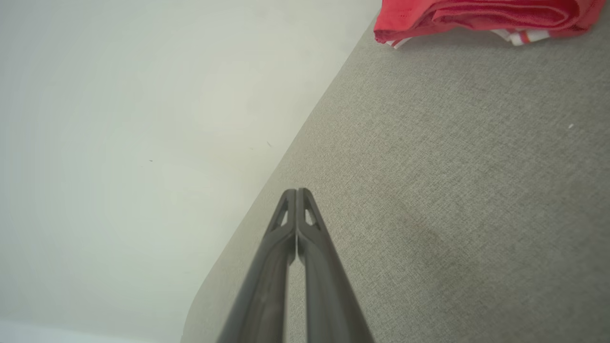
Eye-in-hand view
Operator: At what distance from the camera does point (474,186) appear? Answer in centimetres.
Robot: 14.9
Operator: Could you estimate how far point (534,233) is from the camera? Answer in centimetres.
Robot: 11.7
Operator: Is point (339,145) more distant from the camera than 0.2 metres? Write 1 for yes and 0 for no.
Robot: 1
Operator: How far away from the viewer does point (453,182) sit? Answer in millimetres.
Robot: 161
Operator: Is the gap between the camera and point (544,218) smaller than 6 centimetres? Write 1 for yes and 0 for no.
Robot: 0
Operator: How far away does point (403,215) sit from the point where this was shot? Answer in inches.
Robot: 7.3
